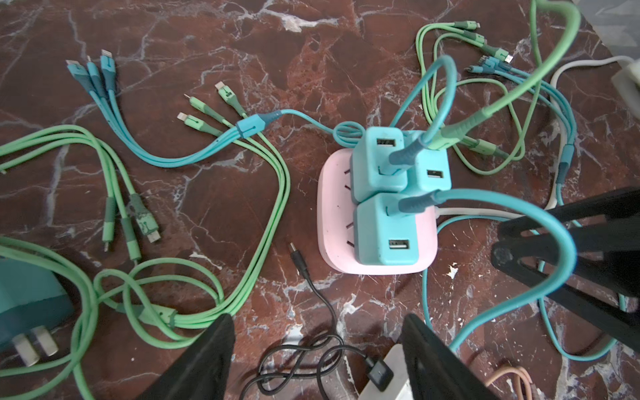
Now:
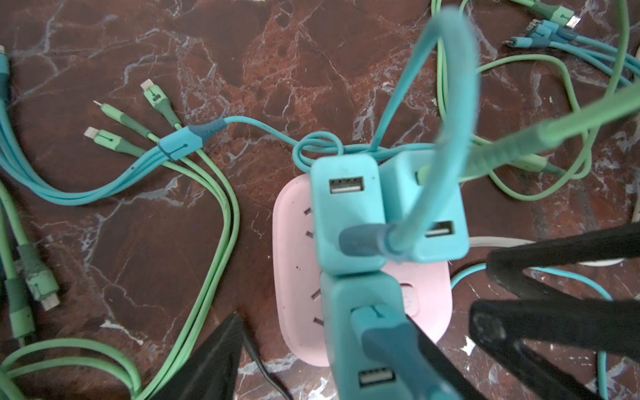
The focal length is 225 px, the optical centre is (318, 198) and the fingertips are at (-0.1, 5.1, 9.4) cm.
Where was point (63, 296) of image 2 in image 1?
[161, 233]
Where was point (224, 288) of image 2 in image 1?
[280, 230]
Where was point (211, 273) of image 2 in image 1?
[273, 217]
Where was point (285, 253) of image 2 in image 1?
[330, 196]
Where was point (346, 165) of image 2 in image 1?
[386, 131]
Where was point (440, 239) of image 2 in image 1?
[435, 179]
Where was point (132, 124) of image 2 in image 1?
[211, 112]
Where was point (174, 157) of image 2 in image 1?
[245, 135]
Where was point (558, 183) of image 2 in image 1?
[504, 162]
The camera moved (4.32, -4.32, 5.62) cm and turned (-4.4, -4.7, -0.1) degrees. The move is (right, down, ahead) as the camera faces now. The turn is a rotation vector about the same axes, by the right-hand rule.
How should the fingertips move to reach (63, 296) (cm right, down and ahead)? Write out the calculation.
Same point in image 1: (161, 233)
Lens distortion: small
With the camera's turn undone = (161, 233) rotated by (4.4, 4.7, 0.1) degrees = (188, 214)
Parallax in x = 188 - 63 = 125 px
Pixels from centre = 188 - 318 = -130 px
Depth = (focal length * move right - pixels from centre * move ahead) / parallax = (225 * 4.32 - (-130) * 5.62) / 125 = (972 - (-730.6)) / 125 = 1702.6 / 125 = 13.6 cm
Right of the camera: about -15.5 cm
Down from the camera: about 5.5 cm
Offset = (right, down, depth) - fingertips = (-15.5, 5.5, 13.6) - (-0.1, 5.1, 9.4) = (-15.4, 0.4, 4.2) cm
Would the fingertips close on that exact spot? no
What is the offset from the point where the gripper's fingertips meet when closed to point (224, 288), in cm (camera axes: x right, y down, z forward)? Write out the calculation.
Same point in image 1: (280, 230)
Lens distortion: small
With the camera's turn undone = (280, 230) rotated by (4.4, 4.7, 0.1) degrees = (299, 212)
Parallax in y = 212 - 288 = -76 px
Pixels from centre = 212 - 198 = 14 px
Depth = (focal length * move down - pixels from centre * move ahead) / parallax = (225 * (-4.32) - 14 * 5.62) / (-76) = (-972 - 78.68) / (-76) = -1050.68 / (-76) = 13.8 cm
Right of the camera: about -5.8 cm
Down from the camera: about 5.1 cm
Offset = (right, down, depth) - fingertips = (-5.8, 5.1, 13.8) - (-0.1, 5.1, 9.4) = (-5.7, 0.0, 4.4) cm
Would the fingertips close on that exact spot? no
